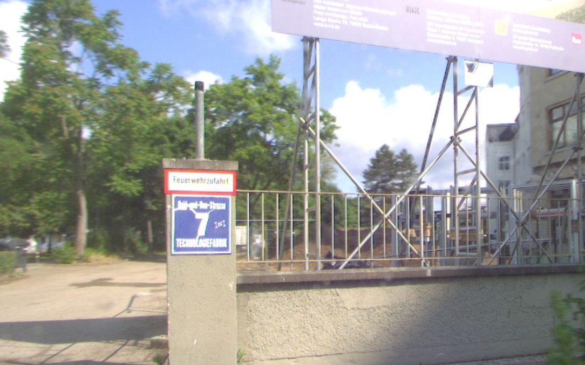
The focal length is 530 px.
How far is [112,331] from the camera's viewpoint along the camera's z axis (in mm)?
8710

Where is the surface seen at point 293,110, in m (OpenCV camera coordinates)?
(0.03, -0.83, 6.56)

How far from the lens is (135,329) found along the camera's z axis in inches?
347

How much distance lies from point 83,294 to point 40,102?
1547 centimetres

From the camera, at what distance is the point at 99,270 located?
26150mm

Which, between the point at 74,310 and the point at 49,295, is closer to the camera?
the point at 74,310

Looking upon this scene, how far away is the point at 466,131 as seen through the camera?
629cm

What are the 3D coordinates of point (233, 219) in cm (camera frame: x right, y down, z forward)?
(-54, 35, 524)

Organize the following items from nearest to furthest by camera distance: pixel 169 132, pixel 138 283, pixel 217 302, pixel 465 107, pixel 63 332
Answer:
pixel 217 302, pixel 465 107, pixel 63 332, pixel 138 283, pixel 169 132

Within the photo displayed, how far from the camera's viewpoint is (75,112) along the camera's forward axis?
1111 inches

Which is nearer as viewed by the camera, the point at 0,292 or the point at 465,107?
the point at 465,107

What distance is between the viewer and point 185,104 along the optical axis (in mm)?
5217

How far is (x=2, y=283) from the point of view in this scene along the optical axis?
1823 cm

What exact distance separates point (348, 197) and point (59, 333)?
5175 mm

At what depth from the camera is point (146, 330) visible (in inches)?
342

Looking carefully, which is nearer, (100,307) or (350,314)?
(350,314)

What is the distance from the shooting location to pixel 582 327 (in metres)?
5.74

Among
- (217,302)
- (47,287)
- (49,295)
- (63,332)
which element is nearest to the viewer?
(217,302)

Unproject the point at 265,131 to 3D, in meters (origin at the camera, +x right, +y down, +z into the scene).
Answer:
(-1.38, -2.70, 30.73)

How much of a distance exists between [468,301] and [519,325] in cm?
72

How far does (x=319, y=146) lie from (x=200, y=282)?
28.2 metres

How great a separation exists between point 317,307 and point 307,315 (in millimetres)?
120

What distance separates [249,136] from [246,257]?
26.5 metres
